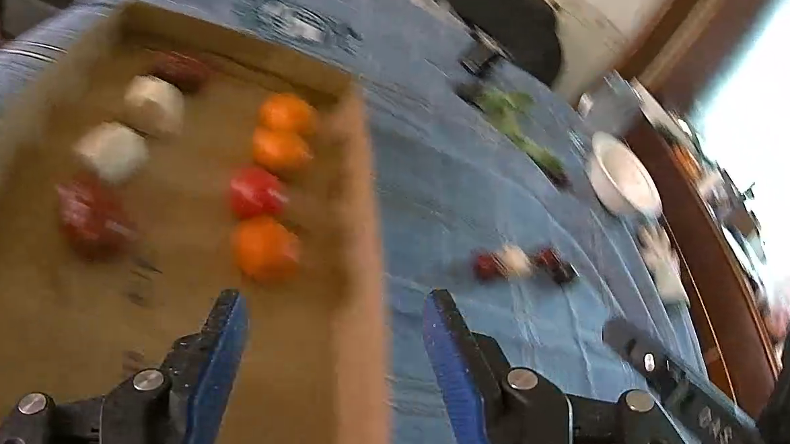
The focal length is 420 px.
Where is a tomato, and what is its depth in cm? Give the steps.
Pixel: (257, 194)
Edges: (229, 195), (283, 188)
Apparent size = √((283 - 229)² + (195 - 188)²) = 54 px
Real size ≈ 3.0 cm
Depth = focal length × real size / apparent size = 420 × 3.0 / 54 = 23.3 cm
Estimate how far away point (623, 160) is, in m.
0.558
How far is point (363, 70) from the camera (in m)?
0.430
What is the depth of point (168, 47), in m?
0.296
